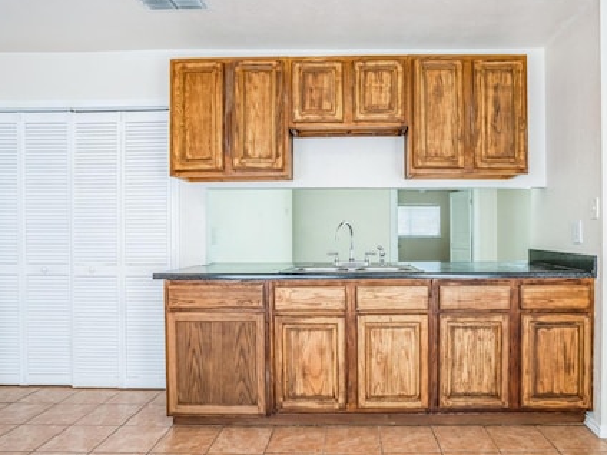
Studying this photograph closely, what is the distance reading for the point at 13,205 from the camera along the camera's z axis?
4039mm

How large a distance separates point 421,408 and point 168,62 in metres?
2.94

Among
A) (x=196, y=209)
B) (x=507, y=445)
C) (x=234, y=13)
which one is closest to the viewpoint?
(x=507, y=445)

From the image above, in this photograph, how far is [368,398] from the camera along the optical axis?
117 inches

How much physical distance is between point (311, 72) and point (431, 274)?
1.50 metres

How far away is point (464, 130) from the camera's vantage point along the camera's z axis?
326cm

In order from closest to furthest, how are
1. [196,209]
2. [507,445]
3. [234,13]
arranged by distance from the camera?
[507,445], [234,13], [196,209]

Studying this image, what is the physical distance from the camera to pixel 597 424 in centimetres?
274

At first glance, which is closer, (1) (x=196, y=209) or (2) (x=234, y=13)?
(2) (x=234, y=13)

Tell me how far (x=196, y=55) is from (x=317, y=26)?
3.20 ft

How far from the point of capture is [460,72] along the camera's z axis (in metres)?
3.27

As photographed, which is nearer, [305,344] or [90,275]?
[305,344]

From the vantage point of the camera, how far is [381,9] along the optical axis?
3056mm

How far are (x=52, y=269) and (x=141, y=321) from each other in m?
0.77

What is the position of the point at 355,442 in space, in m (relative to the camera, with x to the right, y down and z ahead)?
(0.29, 1.18, 2.77)

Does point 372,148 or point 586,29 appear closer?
point 586,29

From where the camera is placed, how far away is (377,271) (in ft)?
10.2

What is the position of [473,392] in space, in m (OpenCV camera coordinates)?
(0.99, 0.97, 2.92)

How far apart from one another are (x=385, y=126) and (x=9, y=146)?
279 centimetres

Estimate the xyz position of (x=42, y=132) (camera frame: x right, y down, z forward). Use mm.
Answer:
(-1901, -692, 4029)

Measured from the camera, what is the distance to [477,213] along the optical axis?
3.77 metres

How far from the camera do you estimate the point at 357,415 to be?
9.97 ft

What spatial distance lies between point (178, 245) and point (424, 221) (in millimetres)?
1822
